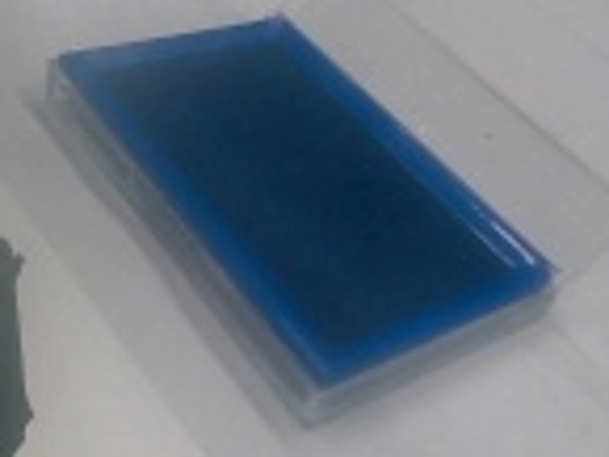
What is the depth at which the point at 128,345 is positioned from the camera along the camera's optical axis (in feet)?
0.712

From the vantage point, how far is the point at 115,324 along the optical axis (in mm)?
220

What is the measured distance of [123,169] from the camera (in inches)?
9.88

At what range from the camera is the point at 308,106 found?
0.930ft

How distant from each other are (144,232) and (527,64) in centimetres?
11.9

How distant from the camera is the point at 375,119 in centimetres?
28.4

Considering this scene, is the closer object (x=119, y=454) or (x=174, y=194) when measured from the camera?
(x=119, y=454)

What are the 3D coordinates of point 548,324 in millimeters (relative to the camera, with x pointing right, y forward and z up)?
(68, 259, -27)

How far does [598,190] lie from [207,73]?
12.0 centimetres

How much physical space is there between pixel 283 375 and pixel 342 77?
11.9 centimetres

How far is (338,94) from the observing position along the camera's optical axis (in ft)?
0.956

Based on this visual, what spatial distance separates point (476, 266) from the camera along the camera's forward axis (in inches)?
9.73

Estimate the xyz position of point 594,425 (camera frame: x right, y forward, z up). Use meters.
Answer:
(0.074, 0.236, -0.051)

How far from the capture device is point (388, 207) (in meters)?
0.256

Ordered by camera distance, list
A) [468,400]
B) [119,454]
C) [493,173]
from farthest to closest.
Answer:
[493,173]
[468,400]
[119,454]

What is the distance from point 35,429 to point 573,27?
0.581ft

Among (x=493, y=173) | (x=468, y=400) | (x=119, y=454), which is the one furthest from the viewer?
(x=493, y=173)

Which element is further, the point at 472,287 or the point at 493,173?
the point at 493,173

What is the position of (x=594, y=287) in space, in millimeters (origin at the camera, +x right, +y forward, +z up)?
(87, 276, -18)

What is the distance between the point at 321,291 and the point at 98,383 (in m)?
0.058

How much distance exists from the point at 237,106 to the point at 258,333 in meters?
0.084

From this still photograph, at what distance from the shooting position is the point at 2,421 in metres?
0.087
